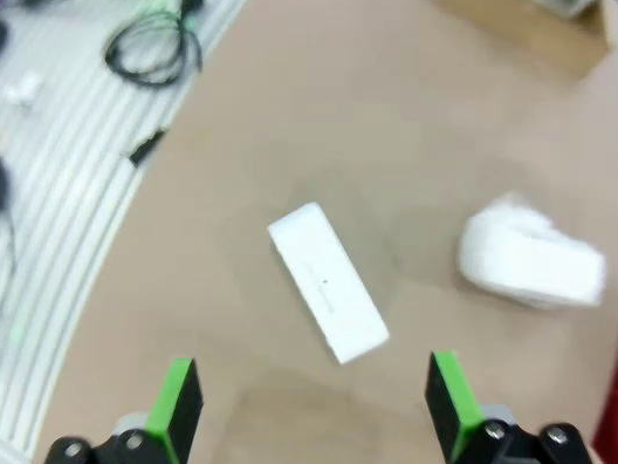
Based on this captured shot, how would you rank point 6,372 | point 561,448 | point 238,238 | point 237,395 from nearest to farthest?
point 561,448
point 237,395
point 238,238
point 6,372

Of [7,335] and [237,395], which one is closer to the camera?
[237,395]

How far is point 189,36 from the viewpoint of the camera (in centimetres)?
61.8

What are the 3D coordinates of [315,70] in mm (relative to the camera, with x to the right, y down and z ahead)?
(8, -186, 470)

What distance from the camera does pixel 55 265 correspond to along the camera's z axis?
537 millimetres

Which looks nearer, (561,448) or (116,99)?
(561,448)

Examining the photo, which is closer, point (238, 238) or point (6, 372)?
point (238, 238)

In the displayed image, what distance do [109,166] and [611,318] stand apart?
2.328ft

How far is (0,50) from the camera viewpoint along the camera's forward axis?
24.08 inches

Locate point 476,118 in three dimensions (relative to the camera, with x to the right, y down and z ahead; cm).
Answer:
(20.0, -13.5, 47.0)

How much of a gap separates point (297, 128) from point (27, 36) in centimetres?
60.8

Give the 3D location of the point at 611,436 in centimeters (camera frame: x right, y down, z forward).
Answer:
(43.8, 29.0, 45.1)

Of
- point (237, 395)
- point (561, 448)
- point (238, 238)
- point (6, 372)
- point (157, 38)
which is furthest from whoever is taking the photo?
point (157, 38)

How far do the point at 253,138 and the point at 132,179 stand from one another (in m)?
0.23

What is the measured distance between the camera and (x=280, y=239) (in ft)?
1.16

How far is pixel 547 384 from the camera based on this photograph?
0.41 metres

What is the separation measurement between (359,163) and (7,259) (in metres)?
0.53

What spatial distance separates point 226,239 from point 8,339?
0.40 m

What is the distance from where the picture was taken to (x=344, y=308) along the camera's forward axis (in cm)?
34.1

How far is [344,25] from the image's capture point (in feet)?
1.60

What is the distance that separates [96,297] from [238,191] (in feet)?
0.61

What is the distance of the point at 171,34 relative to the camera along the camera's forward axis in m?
0.62

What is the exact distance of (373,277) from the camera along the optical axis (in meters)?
0.42
